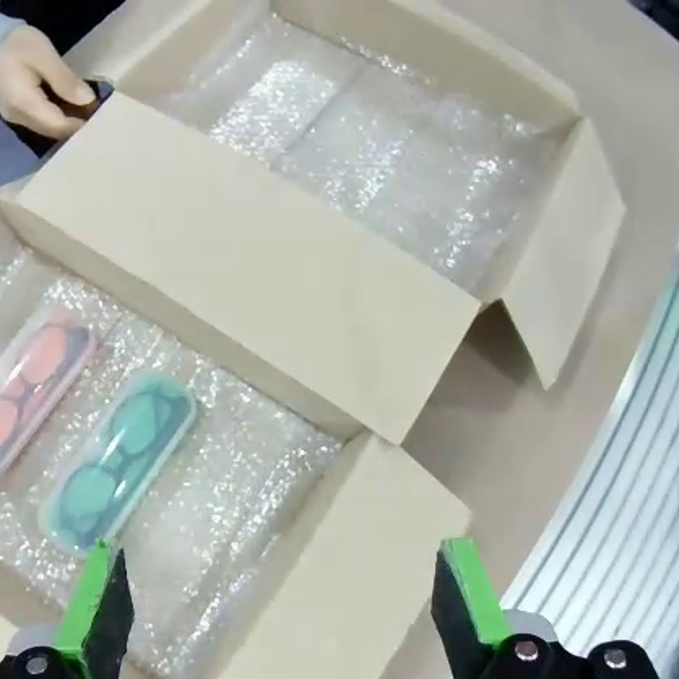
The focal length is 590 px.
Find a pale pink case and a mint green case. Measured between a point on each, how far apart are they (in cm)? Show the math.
Pale pink case: pixel (18, 400), depth ≈ 48.6 cm
Mint green case: pixel (121, 458), depth ≈ 47.5 cm
Difference across the image ≈ 10.8 cm
Depth difference = 48.6 − 47.5 = 1.1 cm
Straight-line distance = √(difference across the image² + depth difference²) = √(10.8² + 1.1²) = 10.9 cm
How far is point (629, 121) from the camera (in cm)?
58.0
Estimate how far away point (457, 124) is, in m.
0.546
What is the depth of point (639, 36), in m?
0.620
